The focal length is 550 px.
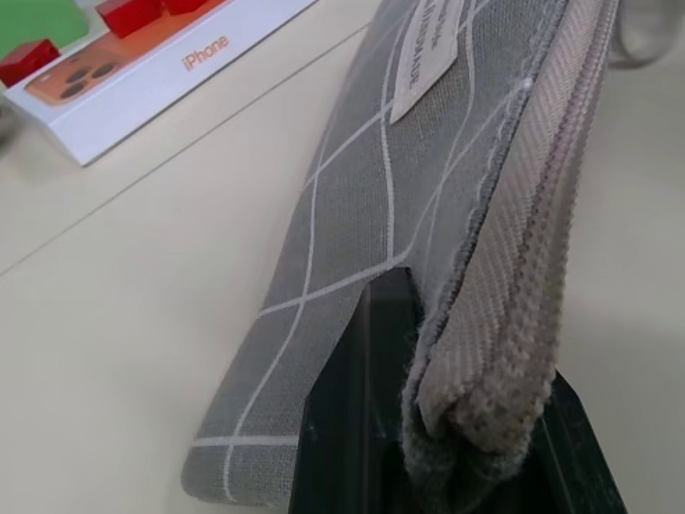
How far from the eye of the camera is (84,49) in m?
0.342

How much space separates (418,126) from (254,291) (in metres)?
0.081

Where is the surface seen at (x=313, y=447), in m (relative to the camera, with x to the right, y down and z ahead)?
(-0.003, 0.021, 0.061)

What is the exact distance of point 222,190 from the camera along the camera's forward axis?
229mm

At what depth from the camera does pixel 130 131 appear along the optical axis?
0.981 feet

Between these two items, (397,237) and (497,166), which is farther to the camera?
(397,237)

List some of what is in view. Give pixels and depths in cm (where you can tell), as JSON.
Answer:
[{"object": "beige table", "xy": [80, 326]}, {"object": "flat grey fabric grid pouch", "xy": [468, 173]}, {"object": "white iphone box", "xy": [183, 53], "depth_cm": 30.4}]

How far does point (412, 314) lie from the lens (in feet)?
0.235

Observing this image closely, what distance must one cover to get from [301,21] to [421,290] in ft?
0.958

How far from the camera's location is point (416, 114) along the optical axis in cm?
12.5

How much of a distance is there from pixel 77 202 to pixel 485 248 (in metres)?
0.252

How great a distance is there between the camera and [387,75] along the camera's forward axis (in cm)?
14.8

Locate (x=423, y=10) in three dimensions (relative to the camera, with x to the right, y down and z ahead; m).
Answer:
(0.022, -0.067, 0.146)

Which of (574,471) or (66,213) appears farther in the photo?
(66,213)

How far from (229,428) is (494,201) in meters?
0.087

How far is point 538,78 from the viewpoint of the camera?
0.076 metres

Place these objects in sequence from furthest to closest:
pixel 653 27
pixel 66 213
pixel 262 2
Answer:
pixel 262 2
pixel 66 213
pixel 653 27

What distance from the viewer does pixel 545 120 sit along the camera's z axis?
0.069 meters
